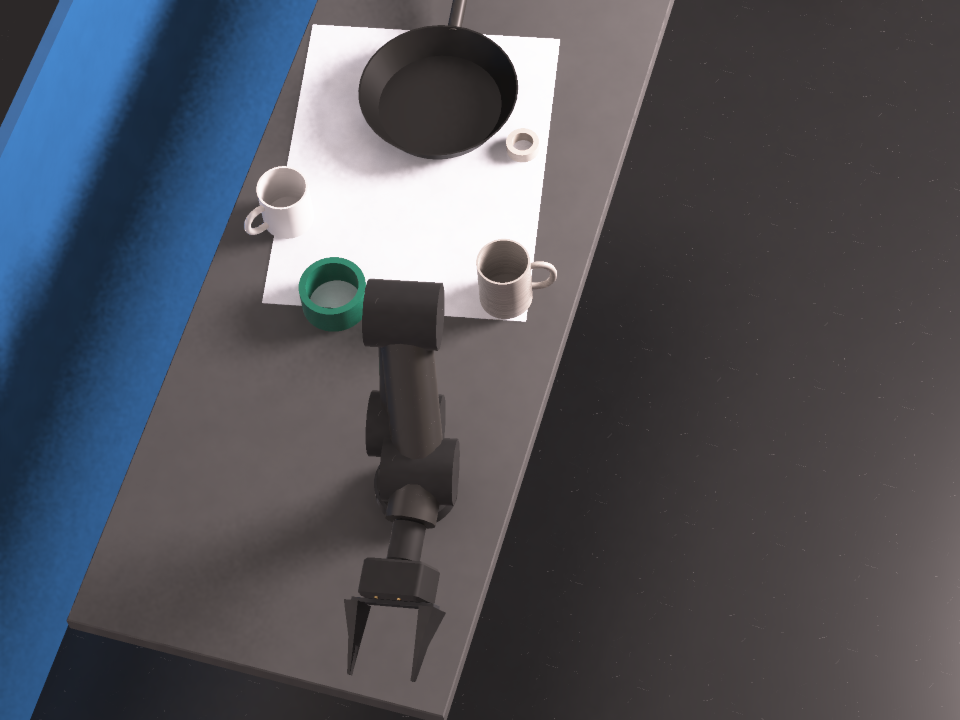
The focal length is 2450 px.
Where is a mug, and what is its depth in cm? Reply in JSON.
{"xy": [508, 278], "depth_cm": 353.4}
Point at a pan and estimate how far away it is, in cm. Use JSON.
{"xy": [438, 89], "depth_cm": 370.7}
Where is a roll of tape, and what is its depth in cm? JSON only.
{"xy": [524, 153], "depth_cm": 362.2}
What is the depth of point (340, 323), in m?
3.491
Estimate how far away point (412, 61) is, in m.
3.735
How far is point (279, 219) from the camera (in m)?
3.548
